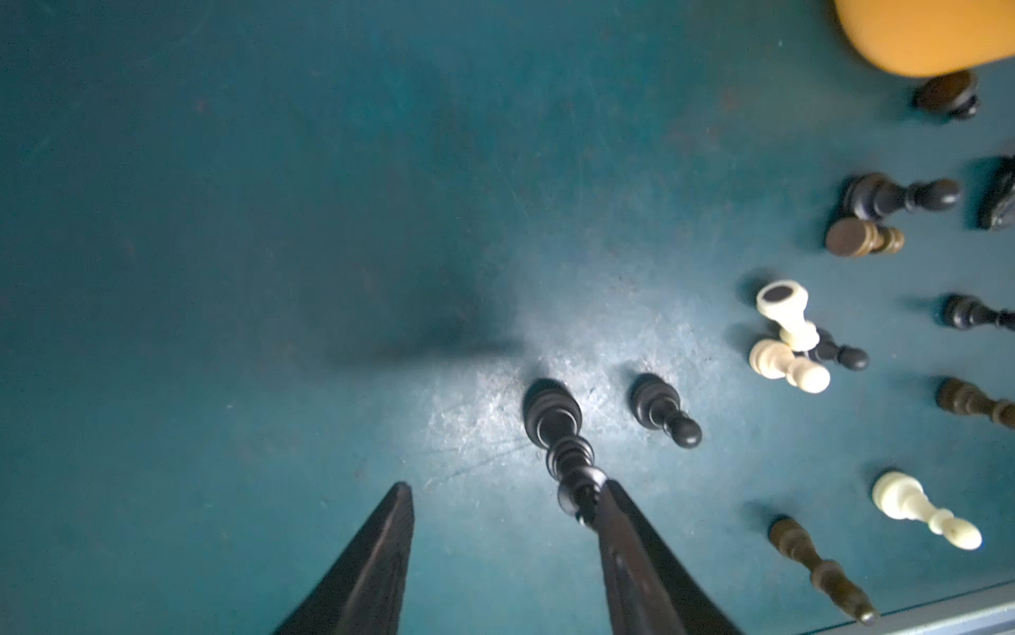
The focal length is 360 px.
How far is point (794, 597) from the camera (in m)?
0.188
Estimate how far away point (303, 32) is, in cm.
12.9
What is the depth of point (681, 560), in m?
0.178
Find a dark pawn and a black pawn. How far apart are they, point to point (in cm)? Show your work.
Dark pawn: at (657, 411), depth ≈ 15.0 cm
Black pawn: at (875, 197), depth ≈ 14.4 cm
Gap across the image ≈ 12.0 cm
Depth gap = 15.0 − 14.4 = 0.6 cm
Total distance = √(gap across the image² + depth gap²) = √(12.0² + 0.6²) = 12.0 cm
